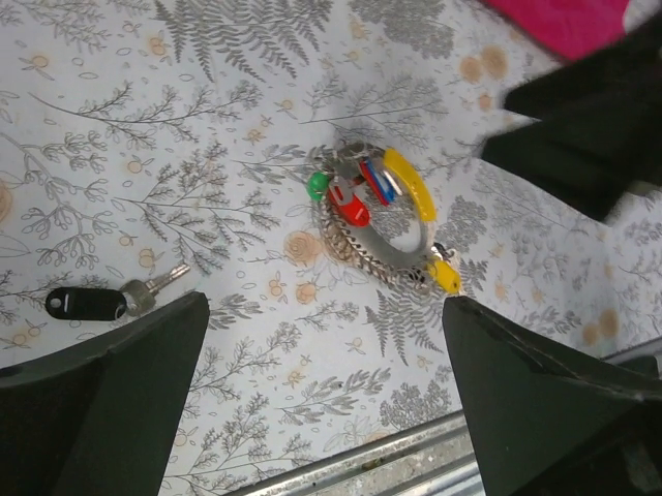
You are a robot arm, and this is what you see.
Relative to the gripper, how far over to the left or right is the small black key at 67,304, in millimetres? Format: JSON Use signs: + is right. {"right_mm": -172}
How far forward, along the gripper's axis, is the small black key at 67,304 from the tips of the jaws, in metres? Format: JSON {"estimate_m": 0.062}
